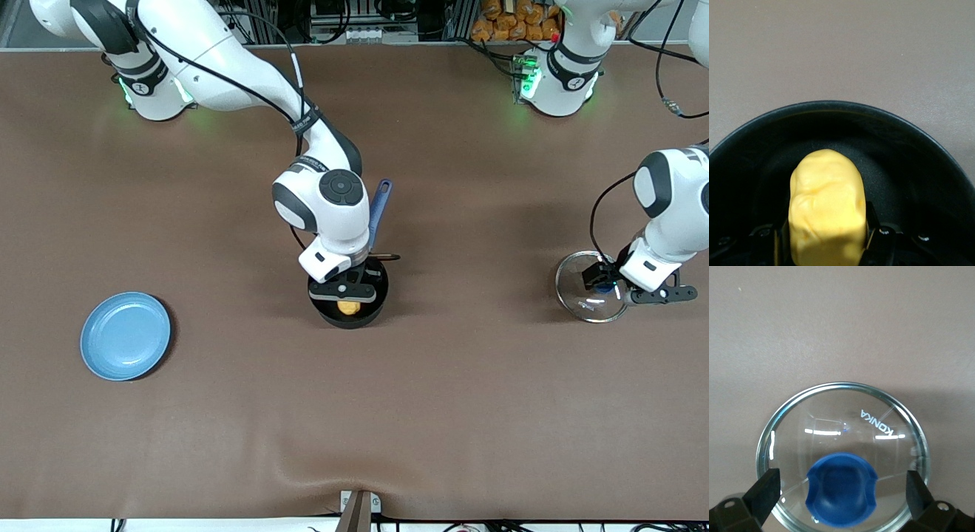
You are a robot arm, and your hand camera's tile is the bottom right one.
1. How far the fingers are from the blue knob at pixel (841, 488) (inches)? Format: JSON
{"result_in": 0.3}
